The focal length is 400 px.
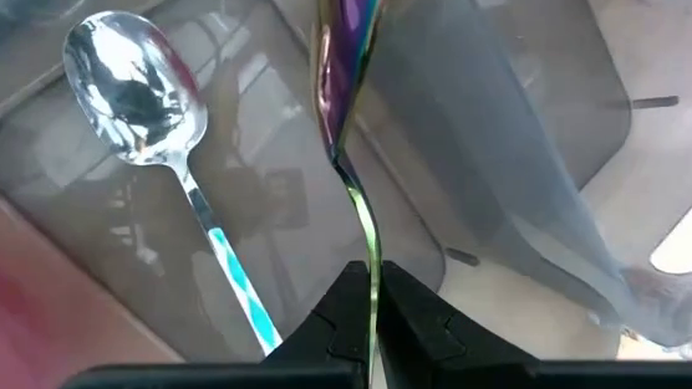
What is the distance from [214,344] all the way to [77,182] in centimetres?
8.3

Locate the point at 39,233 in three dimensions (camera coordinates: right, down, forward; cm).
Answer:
(-10.8, 1.4, 13.6)

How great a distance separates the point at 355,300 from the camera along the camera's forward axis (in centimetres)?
8.0

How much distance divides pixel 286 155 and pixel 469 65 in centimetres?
9.9

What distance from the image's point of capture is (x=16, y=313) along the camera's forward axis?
136mm

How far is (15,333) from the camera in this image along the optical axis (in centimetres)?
13.7

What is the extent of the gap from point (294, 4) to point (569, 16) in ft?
0.482

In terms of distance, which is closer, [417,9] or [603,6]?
[417,9]

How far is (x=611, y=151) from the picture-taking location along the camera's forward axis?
0.785 feet

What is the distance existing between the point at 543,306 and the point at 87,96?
246 millimetres

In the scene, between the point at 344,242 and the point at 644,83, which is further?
the point at 644,83

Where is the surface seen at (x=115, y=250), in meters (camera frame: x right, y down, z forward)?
(-0.087, 0.021, 0.146)

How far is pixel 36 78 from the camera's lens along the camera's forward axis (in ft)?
0.416

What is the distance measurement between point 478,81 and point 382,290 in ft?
0.476

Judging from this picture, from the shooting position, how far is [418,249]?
0.199 m

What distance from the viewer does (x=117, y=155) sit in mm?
140

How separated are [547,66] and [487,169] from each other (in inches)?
2.47

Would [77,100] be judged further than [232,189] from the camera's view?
No

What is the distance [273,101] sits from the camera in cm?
16.3

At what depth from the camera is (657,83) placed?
0.244m

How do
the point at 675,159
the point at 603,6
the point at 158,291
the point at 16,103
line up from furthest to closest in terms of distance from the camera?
the point at 675,159 → the point at 603,6 → the point at 158,291 → the point at 16,103

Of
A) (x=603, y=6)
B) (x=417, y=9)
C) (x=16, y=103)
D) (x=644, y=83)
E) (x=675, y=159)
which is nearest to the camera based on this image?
(x=16, y=103)

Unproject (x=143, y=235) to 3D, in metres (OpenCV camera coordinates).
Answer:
(-0.077, 0.016, 0.149)
